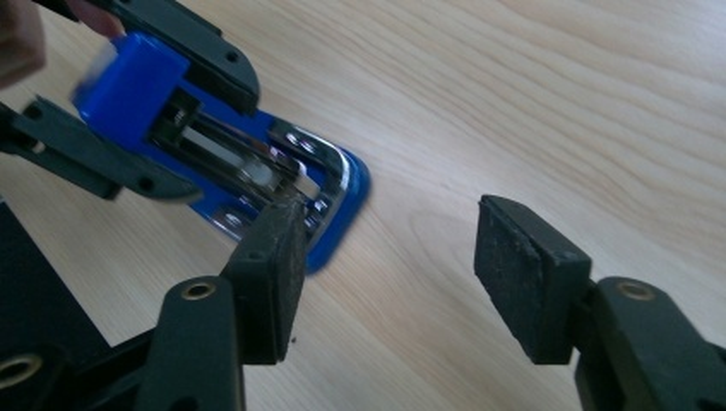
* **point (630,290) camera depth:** 6.5 cm
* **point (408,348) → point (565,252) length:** 8.5 cm
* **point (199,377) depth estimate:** 4.7 cm
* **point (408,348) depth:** 13.9 cm
